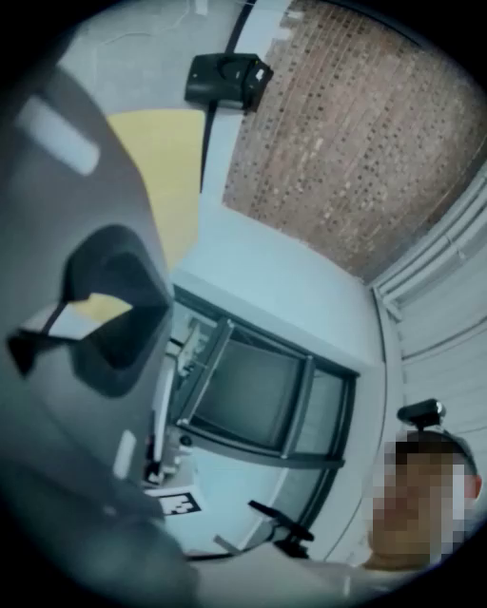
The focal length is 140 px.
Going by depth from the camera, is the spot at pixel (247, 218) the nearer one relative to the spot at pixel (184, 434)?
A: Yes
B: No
B
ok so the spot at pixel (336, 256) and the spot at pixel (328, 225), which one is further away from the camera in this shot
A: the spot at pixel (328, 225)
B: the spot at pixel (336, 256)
B
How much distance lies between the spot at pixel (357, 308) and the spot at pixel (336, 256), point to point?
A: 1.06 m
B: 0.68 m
B
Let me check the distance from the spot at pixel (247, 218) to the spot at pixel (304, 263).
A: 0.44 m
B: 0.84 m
B
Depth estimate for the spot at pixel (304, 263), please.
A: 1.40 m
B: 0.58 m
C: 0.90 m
A
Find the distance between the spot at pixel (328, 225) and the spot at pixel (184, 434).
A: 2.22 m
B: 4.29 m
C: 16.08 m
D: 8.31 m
A
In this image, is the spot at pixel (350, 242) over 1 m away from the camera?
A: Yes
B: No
A
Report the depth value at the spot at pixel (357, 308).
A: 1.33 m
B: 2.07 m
A
